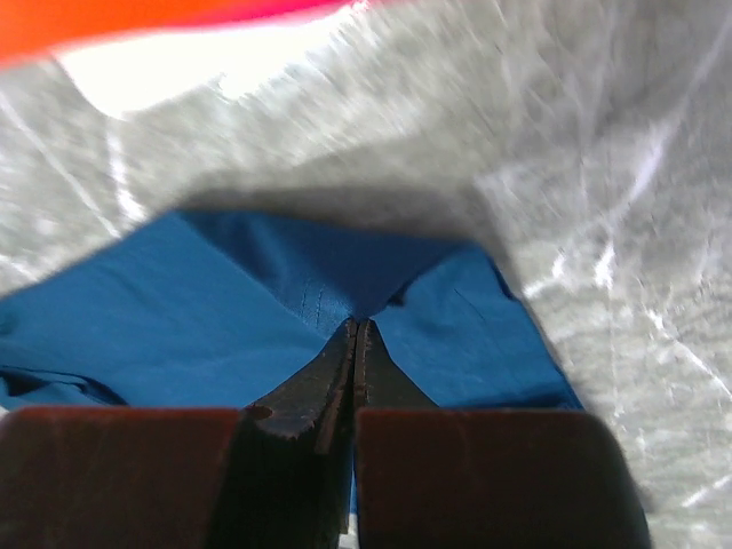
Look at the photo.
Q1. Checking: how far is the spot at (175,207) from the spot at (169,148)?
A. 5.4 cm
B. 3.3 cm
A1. B

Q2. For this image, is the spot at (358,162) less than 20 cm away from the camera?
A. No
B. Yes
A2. B

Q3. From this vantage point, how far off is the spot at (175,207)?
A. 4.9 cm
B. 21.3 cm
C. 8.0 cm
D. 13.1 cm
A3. B

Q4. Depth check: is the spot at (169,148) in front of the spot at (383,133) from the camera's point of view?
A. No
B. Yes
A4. A

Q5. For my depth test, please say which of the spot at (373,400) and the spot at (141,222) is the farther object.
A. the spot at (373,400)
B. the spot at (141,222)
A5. B

